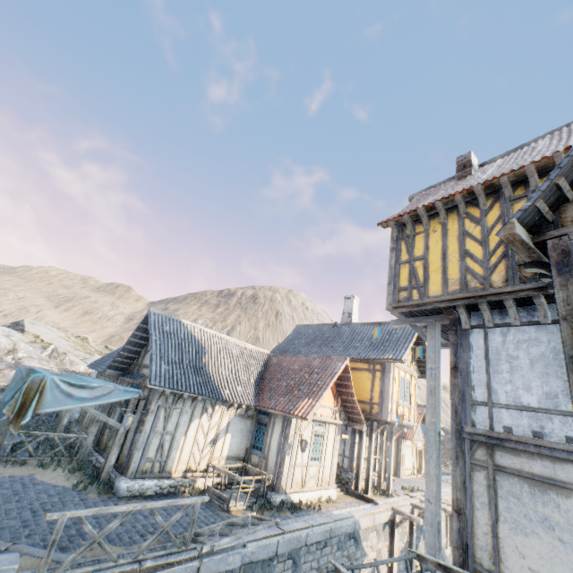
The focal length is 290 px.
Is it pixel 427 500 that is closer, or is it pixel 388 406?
pixel 427 500

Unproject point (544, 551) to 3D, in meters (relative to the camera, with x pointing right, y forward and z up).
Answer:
(4.48, 4.97, -4.59)

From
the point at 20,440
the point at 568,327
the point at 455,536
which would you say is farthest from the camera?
the point at 20,440

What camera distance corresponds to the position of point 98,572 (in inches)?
215

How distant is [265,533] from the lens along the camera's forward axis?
8492mm

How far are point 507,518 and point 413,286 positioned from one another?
5287mm

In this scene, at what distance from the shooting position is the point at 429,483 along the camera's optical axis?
6820 mm

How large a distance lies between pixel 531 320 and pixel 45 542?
11.7m

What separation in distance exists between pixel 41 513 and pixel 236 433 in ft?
23.2

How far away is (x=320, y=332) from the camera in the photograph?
21.8m

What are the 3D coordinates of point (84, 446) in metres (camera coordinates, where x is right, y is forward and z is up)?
(-8.17, 11.59, -6.47)

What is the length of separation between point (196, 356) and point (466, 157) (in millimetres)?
13392

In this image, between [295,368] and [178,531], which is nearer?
[178,531]

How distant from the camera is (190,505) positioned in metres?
6.94

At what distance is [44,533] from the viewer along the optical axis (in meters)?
6.54

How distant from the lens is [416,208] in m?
8.73

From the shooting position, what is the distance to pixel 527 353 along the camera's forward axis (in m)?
6.17

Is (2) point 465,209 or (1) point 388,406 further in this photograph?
(1) point 388,406

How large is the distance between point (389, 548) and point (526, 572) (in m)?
11.2

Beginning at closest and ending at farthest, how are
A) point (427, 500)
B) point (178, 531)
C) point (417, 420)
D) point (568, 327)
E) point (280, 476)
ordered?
point (568, 327), point (427, 500), point (178, 531), point (280, 476), point (417, 420)

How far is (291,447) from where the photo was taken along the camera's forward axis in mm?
12242

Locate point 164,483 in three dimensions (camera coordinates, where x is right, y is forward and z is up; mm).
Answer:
(-4369, 10242, -7058)

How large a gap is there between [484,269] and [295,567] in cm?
1055
